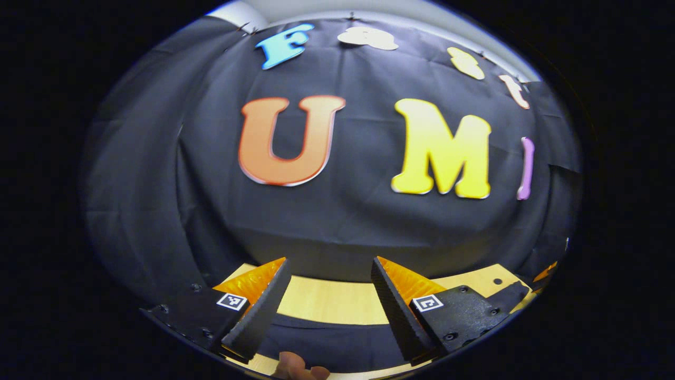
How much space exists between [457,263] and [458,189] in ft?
1.082

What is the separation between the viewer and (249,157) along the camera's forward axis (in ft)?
1.439

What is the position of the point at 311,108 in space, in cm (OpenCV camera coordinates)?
(-7.1, -27.3, 42.1)

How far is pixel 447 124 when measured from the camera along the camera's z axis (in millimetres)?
388

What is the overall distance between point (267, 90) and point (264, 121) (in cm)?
14.8

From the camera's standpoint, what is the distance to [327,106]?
417 millimetres

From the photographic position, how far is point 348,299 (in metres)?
0.420

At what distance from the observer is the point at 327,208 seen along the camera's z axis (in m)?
0.437

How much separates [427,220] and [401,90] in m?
0.446

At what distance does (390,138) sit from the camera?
407 mm

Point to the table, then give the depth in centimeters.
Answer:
(338,303), 39.6 centimeters

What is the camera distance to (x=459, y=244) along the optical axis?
43.5 cm

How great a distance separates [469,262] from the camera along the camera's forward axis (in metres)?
0.458

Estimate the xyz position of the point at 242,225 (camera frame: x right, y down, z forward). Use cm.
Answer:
(-29.8, 11.5, 47.1)

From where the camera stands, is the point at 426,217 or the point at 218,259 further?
the point at 218,259

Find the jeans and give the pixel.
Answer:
[327,338]

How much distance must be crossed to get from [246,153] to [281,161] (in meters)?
0.126
